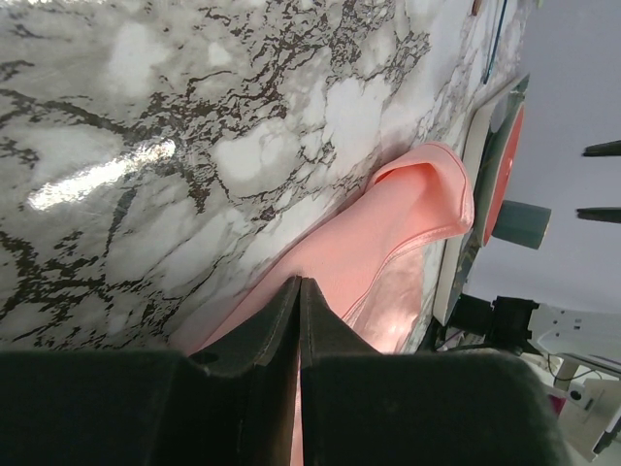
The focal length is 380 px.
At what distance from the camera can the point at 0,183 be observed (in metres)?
0.06

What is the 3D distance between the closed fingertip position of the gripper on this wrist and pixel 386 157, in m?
0.10

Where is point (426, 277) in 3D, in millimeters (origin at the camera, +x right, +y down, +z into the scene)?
(126, 44, 421)

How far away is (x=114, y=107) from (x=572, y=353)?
2.048 feet

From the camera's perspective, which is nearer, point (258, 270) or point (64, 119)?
point (64, 119)

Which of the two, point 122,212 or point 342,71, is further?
point 342,71

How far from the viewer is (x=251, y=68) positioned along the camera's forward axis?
4.06 inches

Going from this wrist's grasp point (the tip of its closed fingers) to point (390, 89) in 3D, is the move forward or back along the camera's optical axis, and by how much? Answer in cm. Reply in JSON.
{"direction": "forward", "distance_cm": 4.2}

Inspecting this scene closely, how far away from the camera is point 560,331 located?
52.8cm

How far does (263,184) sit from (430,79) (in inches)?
6.88

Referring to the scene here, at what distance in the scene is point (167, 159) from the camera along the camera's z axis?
8.8cm

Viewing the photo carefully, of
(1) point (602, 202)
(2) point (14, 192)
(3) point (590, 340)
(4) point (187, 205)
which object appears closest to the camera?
(2) point (14, 192)

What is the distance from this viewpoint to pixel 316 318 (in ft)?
0.32

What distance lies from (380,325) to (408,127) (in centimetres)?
13.7

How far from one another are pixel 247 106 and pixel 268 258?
5.3 cm

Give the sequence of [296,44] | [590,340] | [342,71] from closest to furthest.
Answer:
[296,44] < [342,71] < [590,340]

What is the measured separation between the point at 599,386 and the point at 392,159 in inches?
43.10

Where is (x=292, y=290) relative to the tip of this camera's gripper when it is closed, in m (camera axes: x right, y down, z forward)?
(0.000, -0.001, -0.025)

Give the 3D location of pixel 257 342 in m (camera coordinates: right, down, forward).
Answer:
(-0.012, 0.023, 0.083)

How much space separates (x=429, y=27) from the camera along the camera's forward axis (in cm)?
21.6

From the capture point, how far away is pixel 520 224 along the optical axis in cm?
70.4

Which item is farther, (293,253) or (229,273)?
(293,253)

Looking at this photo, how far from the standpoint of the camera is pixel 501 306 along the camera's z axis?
616 millimetres

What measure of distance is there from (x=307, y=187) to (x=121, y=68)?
0.08 meters

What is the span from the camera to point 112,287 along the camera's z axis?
0.274 ft

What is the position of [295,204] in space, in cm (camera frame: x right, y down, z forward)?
(-0.7, -1.2, 14.1)

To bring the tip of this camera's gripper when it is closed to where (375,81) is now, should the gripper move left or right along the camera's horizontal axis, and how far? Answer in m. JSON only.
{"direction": "right", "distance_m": 0.035}
